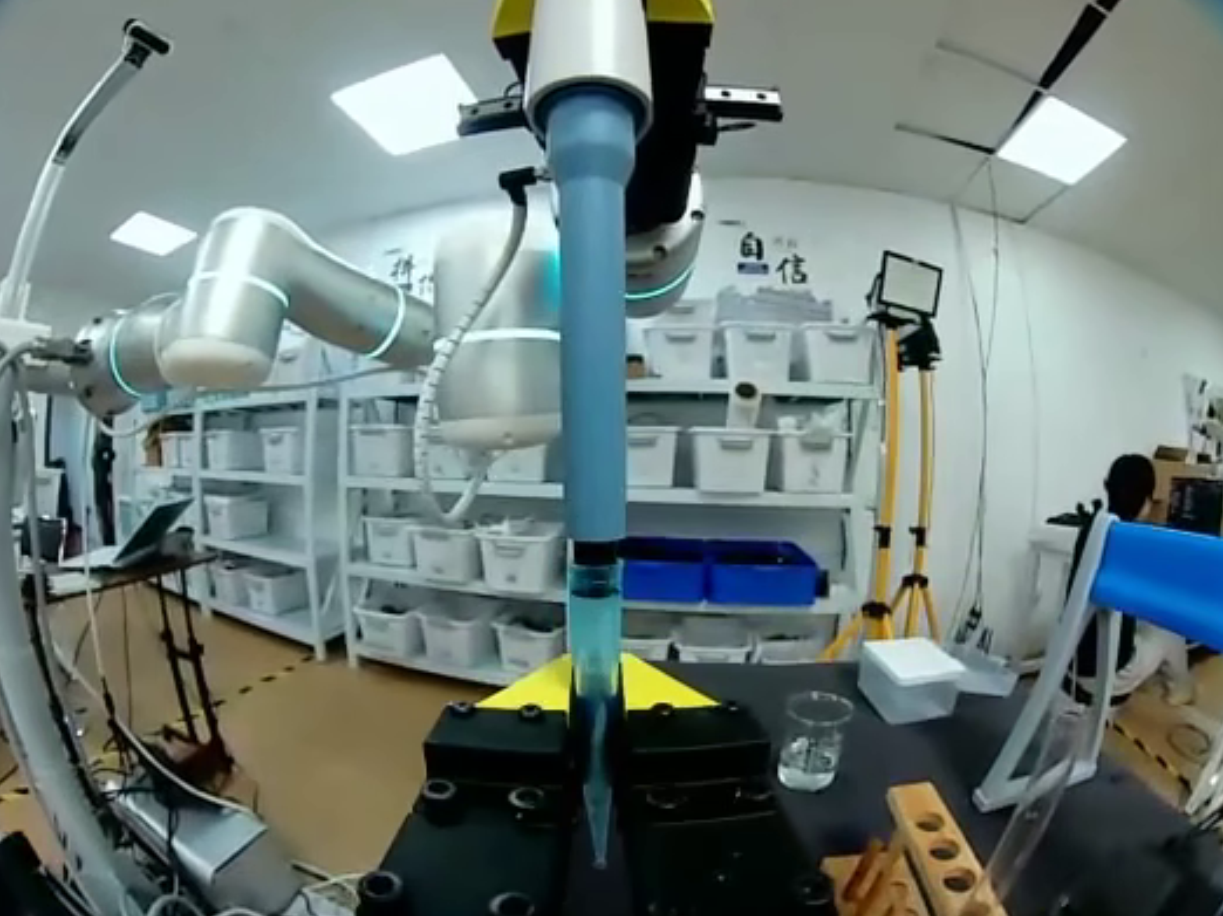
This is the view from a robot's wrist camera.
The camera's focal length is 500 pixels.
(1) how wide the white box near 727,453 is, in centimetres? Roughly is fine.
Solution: 27
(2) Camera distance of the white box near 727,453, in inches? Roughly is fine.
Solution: 68
